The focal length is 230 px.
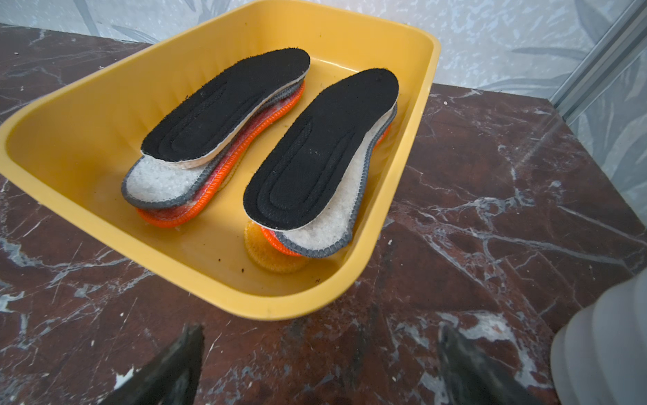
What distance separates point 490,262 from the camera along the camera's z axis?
196 mm

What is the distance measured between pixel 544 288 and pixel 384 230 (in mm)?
129

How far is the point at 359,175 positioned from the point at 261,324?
0.419 ft

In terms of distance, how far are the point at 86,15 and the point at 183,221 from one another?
49.5 centimetres

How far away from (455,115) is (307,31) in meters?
0.235

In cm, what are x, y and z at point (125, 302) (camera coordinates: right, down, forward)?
(-13.7, 6.4, 15.7)

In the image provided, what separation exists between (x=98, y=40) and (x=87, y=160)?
1.120 feet

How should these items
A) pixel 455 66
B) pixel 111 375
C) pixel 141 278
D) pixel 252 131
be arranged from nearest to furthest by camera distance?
1. pixel 111 375
2. pixel 141 278
3. pixel 252 131
4. pixel 455 66

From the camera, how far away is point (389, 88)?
0.258 m

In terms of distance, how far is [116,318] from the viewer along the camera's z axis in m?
0.151

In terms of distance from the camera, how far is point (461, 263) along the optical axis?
0.635 feet

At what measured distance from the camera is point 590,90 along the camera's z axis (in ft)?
1.145

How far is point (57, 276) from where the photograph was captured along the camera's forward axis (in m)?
0.163

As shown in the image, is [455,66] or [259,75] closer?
[259,75]

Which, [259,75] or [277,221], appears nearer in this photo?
[277,221]

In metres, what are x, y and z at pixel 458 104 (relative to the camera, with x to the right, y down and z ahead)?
(0.192, -0.130, 0.336)

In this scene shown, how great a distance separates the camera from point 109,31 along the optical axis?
411 millimetres

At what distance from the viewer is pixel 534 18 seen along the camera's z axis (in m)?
0.327

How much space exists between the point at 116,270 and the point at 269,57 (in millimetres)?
262

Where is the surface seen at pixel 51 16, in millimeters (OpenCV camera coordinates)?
(-490, -312, 406)

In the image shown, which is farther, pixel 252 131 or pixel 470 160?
pixel 470 160

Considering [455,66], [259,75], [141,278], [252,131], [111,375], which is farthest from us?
[455,66]

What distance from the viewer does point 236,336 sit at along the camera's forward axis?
151 mm
